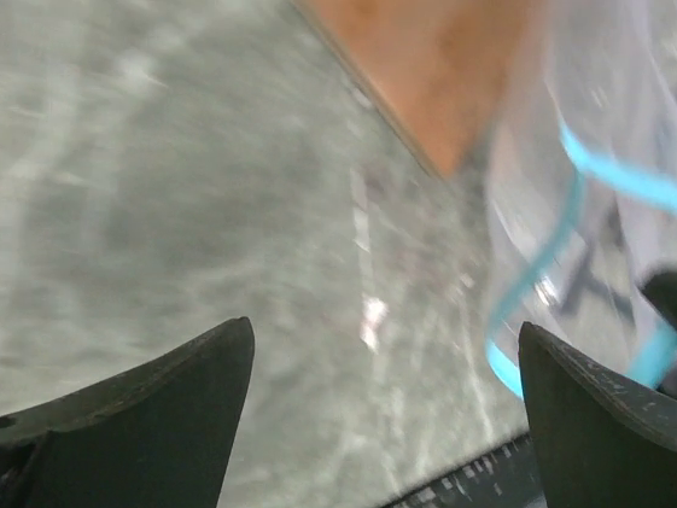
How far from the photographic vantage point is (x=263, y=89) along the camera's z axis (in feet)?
0.908

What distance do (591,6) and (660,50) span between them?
4.78 inches

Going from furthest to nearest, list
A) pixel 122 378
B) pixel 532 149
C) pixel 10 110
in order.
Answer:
1. pixel 532 149
2. pixel 10 110
3. pixel 122 378

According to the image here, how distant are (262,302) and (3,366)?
0.369ft

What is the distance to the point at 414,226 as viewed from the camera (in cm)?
33.3

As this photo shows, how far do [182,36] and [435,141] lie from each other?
0.151 meters

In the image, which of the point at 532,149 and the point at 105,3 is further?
the point at 532,149

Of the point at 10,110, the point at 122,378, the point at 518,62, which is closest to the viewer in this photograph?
the point at 122,378

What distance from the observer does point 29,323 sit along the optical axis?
9.11 inches

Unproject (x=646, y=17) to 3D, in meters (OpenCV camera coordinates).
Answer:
(0.290, -0.224, 0.461)

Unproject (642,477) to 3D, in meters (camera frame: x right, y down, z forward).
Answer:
(0.042, 0.031, 0.065)

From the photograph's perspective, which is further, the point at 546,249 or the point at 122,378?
the point at 546,249

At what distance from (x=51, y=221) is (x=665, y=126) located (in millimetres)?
533

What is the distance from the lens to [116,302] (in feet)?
0.812

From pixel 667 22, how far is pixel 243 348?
0.553m

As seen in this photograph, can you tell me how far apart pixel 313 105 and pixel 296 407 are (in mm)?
168

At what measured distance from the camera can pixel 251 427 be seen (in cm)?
28.4

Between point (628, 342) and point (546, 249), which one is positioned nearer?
point (546, 249)

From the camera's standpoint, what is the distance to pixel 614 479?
0.074 metres

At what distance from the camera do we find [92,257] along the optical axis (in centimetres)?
24.1

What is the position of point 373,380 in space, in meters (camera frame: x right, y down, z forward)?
(0.023, 0.079, 0.324)

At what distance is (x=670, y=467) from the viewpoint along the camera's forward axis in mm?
58

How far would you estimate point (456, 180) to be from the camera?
1.148 feet
